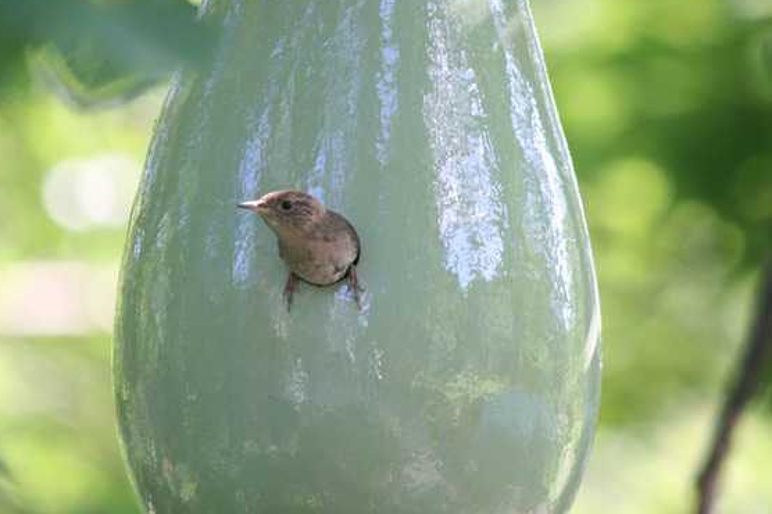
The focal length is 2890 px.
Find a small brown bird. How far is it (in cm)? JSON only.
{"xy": [310, 241], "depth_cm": 101.8}
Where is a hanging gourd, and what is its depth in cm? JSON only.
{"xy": [435, 207], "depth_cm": 104.7}
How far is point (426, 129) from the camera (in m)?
1.054
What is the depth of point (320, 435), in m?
1.030
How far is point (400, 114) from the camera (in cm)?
105.3
